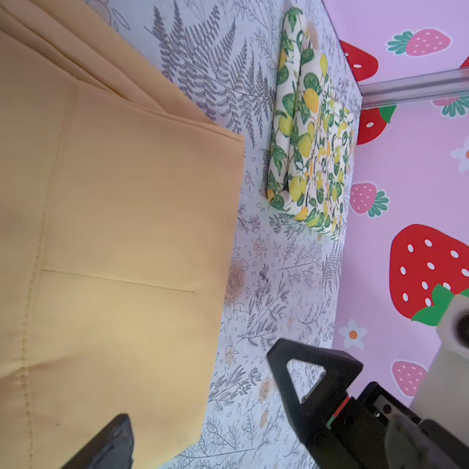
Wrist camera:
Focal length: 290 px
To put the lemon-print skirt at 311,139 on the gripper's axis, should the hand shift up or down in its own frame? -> up
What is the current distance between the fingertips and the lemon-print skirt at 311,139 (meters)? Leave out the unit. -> 0.271
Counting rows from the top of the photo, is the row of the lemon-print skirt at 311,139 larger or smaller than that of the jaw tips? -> smaller
